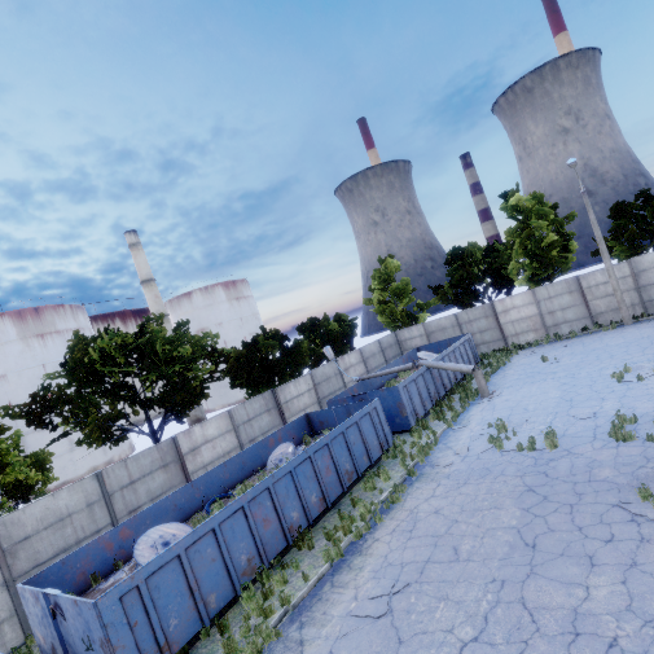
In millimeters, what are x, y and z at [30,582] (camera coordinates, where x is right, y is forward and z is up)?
(-7561, 11351, -6561)

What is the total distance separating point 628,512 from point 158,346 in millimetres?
18967

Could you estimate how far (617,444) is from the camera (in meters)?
11.2

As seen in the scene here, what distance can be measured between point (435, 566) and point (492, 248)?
29.2m

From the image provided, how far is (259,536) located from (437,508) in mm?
5015

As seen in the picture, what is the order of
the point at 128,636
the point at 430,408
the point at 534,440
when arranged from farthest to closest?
the point at 430,408 > the point at 534,440 > the point at 128,636

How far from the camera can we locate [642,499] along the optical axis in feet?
28.0

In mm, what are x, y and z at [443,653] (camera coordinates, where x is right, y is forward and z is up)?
(1994, 6947, -5541)

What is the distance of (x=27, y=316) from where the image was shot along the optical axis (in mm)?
42069

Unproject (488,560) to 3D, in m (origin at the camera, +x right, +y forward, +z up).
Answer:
(3.50, 8.71, -5.02)

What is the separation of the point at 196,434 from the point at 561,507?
1466 cm

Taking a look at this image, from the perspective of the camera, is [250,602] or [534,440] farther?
[534,440]

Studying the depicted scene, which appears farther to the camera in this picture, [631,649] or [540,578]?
[540,578]

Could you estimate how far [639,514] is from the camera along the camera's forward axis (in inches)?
323

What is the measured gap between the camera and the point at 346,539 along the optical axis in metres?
11.6

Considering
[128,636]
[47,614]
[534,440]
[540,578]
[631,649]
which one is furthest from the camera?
[534,440]

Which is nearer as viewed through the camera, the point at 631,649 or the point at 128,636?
the point at 631,649

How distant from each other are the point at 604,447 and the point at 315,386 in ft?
53.3

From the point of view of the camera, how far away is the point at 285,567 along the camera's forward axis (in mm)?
11502

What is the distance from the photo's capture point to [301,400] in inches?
945

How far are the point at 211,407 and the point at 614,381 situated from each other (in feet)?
176

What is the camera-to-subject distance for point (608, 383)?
15907 millimetres

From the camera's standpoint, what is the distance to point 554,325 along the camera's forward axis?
27370 mm
